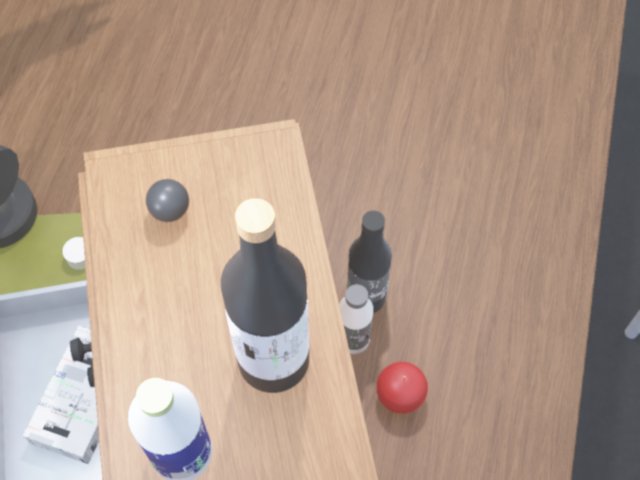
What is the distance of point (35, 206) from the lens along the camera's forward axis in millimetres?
1458

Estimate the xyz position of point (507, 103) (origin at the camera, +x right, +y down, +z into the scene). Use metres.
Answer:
(0.319, -0.233, 1.571)

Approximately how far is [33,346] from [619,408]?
129.3cm

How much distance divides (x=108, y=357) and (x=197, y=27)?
2.778ft

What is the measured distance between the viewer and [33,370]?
132.8 centimetres

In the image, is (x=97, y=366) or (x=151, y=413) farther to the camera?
(x=97, y=366)

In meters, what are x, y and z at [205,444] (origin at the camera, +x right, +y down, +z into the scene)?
(-0.109, 0.195, 0.878)

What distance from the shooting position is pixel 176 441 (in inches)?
31.76

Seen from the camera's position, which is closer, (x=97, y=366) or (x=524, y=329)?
(x=97, y=366)

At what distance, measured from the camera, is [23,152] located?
152.7 cm

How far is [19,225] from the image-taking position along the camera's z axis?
142.2 cm

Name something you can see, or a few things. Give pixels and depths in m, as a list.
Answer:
- bottle [266, 303]: 0.781 m

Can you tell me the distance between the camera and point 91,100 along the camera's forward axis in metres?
1.58

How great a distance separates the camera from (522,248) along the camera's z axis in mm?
1437

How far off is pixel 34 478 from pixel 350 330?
1.558 ft

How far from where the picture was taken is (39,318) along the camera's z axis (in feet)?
4.49

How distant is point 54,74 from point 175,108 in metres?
0.23

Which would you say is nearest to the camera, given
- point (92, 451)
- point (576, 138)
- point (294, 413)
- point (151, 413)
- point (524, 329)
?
point (151, 413)
